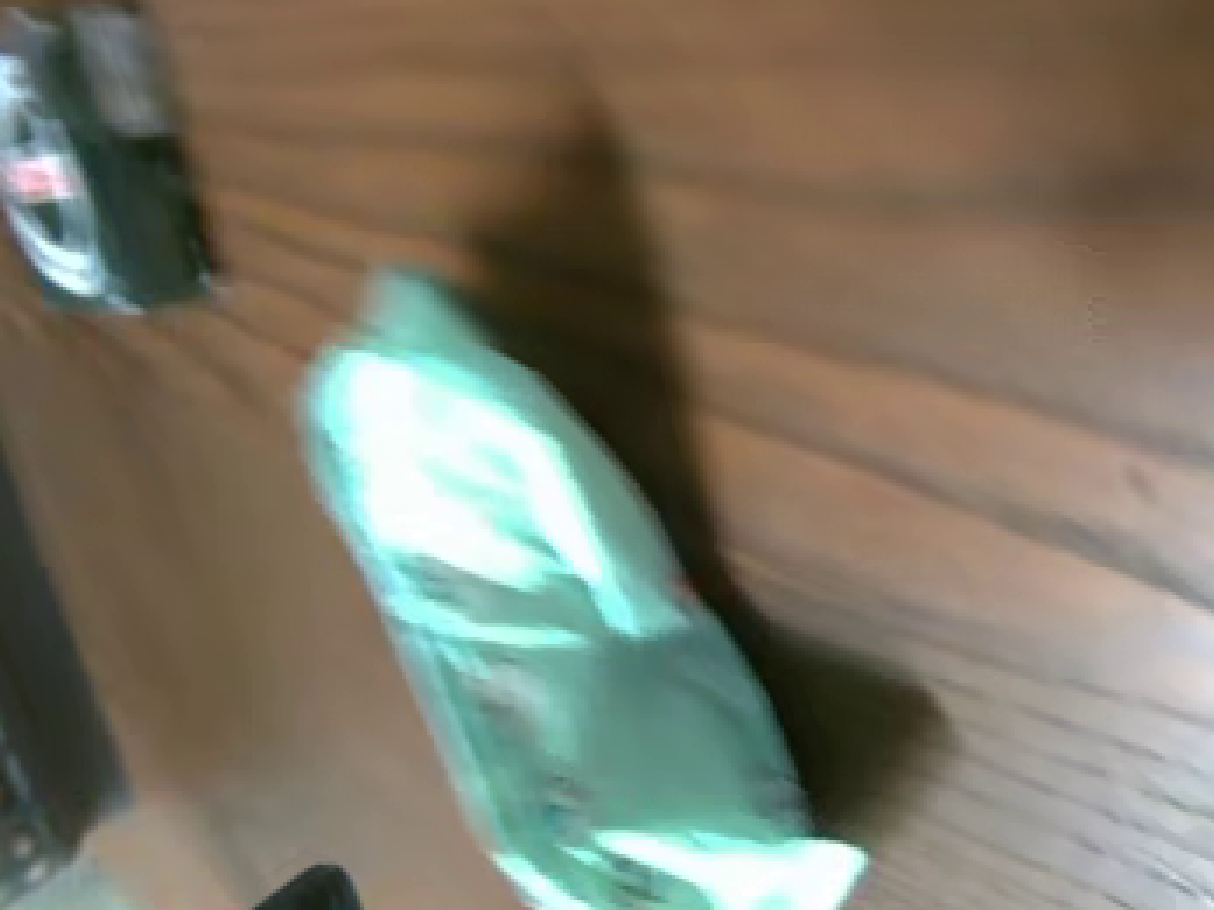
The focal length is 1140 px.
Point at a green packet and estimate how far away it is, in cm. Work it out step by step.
Location: (596, 705)
Edge pixels: (427, 713), (673, 559)
Apparent span = √((673 - 427)² + (713 - 559)²) = 290 px
True span ≈ 4.2 cm
Distance = focal length × true span / apparent span = 1140 × 4.2 / 290 = 16.5 cm
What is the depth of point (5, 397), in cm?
48.1
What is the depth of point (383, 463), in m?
0.158
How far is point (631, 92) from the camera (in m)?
0.149
